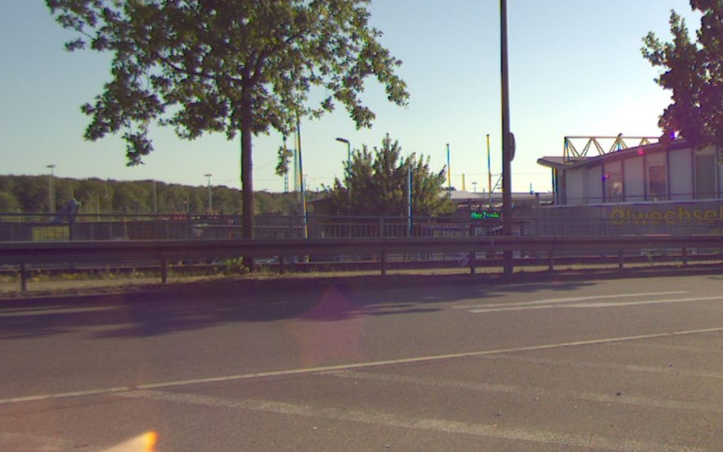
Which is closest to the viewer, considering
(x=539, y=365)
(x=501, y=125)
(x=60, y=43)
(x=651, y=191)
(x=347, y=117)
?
(x=539, y=365)

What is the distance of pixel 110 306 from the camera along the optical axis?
12194 mm

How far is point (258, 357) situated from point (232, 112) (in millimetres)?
8605

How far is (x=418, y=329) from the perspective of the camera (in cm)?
972

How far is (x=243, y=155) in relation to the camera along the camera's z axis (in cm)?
1559

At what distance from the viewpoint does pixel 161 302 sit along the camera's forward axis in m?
12.5

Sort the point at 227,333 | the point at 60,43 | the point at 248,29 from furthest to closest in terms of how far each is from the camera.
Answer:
the point at 60,43
the point at 248,29
the point at 227,333

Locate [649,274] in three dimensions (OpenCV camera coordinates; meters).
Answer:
(6.01, 0.99, 16.70)

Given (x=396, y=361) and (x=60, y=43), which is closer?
(x=396, y=361)

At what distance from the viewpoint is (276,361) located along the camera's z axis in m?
8.11

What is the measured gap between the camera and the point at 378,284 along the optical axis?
14.9 m

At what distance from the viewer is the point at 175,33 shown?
53.0 ft

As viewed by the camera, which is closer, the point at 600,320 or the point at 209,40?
the point at 600,320

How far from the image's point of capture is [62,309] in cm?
1176

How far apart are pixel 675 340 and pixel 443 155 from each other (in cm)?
3505

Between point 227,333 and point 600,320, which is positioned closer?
point 227,333

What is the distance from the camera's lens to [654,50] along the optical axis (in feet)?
67.0

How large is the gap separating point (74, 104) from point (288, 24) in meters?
3.94

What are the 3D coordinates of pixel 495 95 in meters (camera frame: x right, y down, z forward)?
(2.84, -2.67, 17.46)

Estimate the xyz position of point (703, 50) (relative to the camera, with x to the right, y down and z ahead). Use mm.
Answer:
(8822, -4405, 20362)

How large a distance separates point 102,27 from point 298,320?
7.02m

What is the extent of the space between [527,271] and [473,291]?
3.66 meters

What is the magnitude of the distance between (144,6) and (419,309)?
8.00 meters
